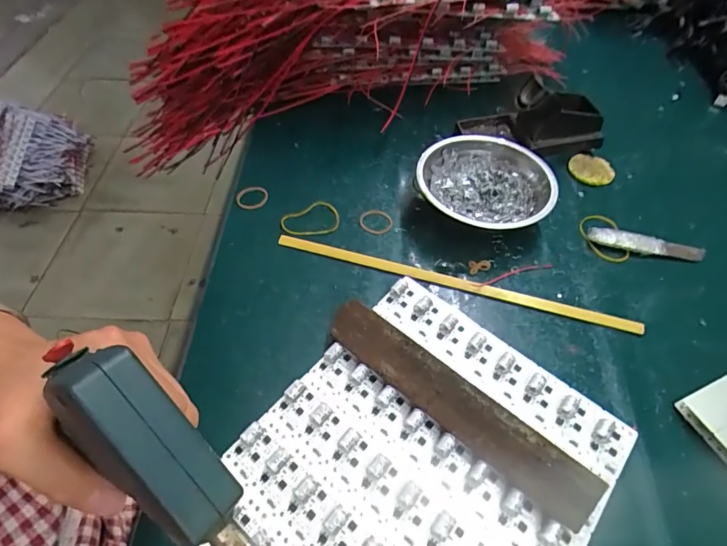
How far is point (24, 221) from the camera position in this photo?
1436 mm

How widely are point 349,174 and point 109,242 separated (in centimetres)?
123.5

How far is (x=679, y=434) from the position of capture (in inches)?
12.05

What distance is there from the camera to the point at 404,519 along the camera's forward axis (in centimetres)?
26.5

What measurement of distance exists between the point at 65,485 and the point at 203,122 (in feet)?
1.574

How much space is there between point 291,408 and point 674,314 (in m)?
0.322

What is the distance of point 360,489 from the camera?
275 millimetres

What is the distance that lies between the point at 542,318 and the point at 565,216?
126 mm

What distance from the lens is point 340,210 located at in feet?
1.410

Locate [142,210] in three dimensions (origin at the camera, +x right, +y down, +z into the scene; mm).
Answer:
(-715, -202, 1401)

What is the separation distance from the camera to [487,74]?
563 mm

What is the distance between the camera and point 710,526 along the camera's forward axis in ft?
0.879

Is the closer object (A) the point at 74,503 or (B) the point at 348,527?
(A) the point at 74,503

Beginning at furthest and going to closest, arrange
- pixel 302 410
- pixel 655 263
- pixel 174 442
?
pixel 655 263 → pixel 302 410 → pixel 174 442

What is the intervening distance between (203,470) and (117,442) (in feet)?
0.111

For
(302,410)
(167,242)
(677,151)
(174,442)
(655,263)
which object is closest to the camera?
(174,442)

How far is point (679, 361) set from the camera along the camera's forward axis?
0.337 m

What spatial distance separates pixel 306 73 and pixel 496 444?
1.541 ft

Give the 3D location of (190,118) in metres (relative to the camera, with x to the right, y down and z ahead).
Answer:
(-0.231, -0.205, 0.576)

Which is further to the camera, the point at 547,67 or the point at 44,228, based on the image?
the point at 44,228

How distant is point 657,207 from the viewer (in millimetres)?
433

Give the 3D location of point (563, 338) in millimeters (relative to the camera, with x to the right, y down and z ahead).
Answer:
(161, 52, 346)

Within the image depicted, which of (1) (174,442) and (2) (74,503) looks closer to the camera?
(1) (174,442)
